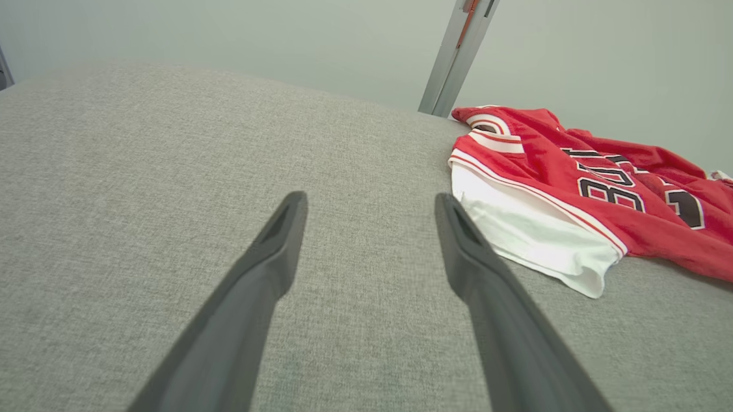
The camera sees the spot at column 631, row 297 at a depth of 23.6 cm.
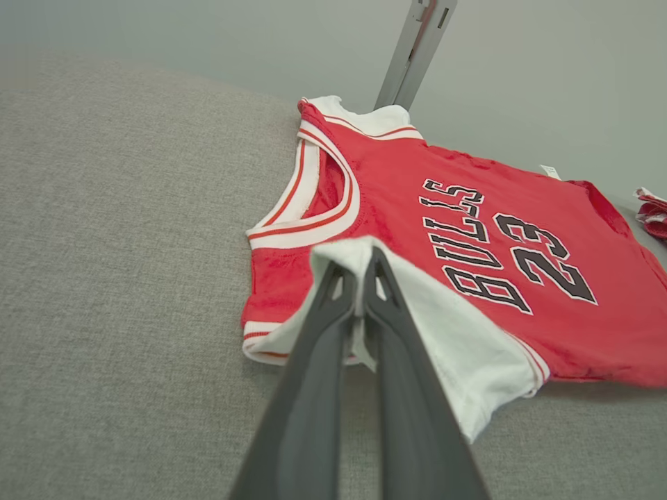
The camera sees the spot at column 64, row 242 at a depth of 19.1 cm.
